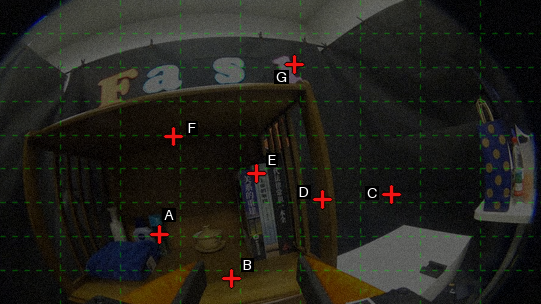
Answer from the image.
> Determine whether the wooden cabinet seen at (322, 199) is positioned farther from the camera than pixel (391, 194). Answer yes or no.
no
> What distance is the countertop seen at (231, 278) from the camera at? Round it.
I'd estimate 33 cm.
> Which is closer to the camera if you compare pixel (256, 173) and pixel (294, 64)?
Pixel (256, 173) is the nearer one.
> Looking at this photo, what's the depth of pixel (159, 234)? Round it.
I'd estimate 48 cm.
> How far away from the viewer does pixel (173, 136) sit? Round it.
Somewhere near 52 cm.
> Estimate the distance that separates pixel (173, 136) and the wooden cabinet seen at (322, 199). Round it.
I get 44 cm.
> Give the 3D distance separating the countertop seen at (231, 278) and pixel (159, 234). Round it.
Looks like 30 cm.
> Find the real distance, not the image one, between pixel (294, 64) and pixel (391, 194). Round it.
About 153 cm apart.
